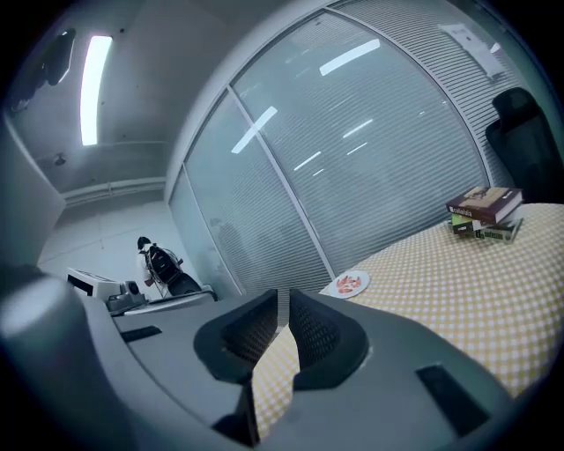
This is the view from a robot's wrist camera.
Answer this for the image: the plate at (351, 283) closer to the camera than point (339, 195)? yes
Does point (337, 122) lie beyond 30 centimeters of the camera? yes
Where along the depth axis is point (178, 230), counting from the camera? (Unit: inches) 76.8 inches
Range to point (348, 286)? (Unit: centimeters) 41.3 centimeters
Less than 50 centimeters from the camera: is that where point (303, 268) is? no
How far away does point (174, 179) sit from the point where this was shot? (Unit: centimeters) 164.6 centimeters
